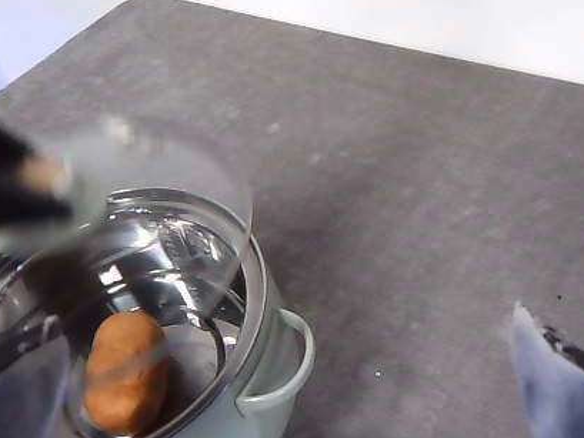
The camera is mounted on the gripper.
depth of the potato @ x=127, y=368
Answer in m. Answer in a sentence.
=> The potato @ x=127, y=368 has a depth from the camera of 0.451 m.
What is the depth value of point x=571, y=86, in m? Answer in a sentence.
=> The depth of point x=571, y=86 is 0.718 m.
Compute the depth of point x=109, y=34 in camera coordinates. Answer in m. Answer in a sentence.
=> Relative to the camera, point x=109, y=34 sits at a depth of 0.971 m.
What's the length of the vector from point x=166, y=23 to the potato @ x=127, y=368, in m? Answer in a sentence.
=> The distance separating point x=166, y=23 and the potato @ x=127, y=368 is roughly 0.657 m.
i need the depth for point x=463, y=90
Answer in m. Answer in a sentence.
=> The camera sees point x=463, y=90 at a depth of 0.744 m.
Need the farther of point x=166, y=23 and point x=496, y=161 from the camera. Answer in a sentence.
=> Of point x=166, y=23 and point x=496, y=161, the more remote from the camera is point x=166, y=23.
Point x=404, y=347 is how far from the camera, in m? Answer in a sentence.
=> The range from the camera to point x=404, y=347 is 0.537 m.
